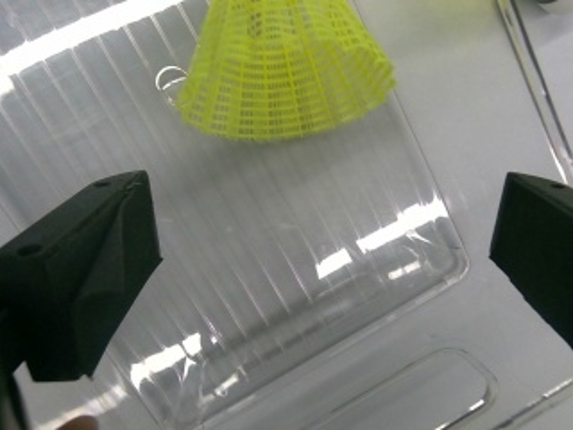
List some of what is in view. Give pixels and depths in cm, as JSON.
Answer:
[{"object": "ribbed tray floor", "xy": [394, 223], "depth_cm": 16.5}]

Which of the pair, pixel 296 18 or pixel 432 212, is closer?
pixel 296 18

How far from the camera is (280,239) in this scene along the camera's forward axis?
0.160 m

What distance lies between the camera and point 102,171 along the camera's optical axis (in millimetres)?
148

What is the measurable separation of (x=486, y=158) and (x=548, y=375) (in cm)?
11.7

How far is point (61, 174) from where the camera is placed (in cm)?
14.6

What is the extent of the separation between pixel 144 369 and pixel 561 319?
149 millimetres

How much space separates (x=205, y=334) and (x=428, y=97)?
135 millimetres

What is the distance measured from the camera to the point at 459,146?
16.2 cm

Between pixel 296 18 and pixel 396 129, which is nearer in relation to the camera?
pixel 296 18

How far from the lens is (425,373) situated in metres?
0.178

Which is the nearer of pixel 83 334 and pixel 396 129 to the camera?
pixel 83 334

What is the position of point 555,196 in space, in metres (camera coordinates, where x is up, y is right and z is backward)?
(0.004, 0.055, -0.075)

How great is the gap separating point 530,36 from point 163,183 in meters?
0.164

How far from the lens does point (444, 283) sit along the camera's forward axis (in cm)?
17.2

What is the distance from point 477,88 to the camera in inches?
6.26

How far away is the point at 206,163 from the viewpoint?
0.152 metres

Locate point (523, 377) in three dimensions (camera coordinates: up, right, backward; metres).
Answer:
(-0.081, 0.118, -0.186)
